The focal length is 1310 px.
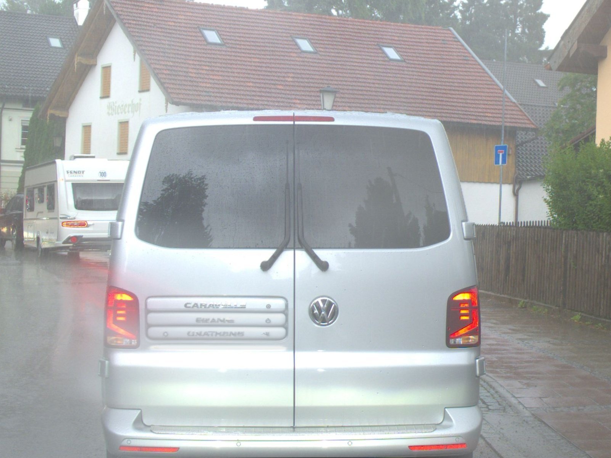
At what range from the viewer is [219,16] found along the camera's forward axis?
2012 inches

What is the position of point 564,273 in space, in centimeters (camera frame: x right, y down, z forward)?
(334, 57, 1682)

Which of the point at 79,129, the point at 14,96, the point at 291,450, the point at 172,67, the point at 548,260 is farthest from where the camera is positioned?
the point at 14,96

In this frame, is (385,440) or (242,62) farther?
(242,62)

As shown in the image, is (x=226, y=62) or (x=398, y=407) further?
(x=226, y=62)

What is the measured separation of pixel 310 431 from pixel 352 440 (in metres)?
0.19

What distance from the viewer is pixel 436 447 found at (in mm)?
5857

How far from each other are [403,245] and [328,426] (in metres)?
0.88

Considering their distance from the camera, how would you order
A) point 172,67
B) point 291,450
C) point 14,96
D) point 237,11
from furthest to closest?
point 14,96
point 237,11
point 172,67
point 291,450

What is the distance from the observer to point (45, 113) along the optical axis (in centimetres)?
6179

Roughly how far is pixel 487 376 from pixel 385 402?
47 centimetres

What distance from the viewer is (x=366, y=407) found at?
592cm

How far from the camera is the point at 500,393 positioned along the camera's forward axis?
229 inches

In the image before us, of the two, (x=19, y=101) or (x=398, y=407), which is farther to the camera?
(x=19, y=101)

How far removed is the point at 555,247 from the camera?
56.9ft

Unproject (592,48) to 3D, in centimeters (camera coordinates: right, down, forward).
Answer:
(479, -299, 2172)

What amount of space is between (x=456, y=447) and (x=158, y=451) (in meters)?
1.33

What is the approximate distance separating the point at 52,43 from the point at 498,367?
70576mm

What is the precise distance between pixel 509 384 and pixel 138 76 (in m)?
45.9

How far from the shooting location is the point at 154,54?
154ft

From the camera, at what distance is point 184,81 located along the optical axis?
45.8 m

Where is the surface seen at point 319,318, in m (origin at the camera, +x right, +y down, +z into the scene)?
(0.06, 0.40, 5.90)

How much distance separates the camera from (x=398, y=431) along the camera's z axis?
5.90 m
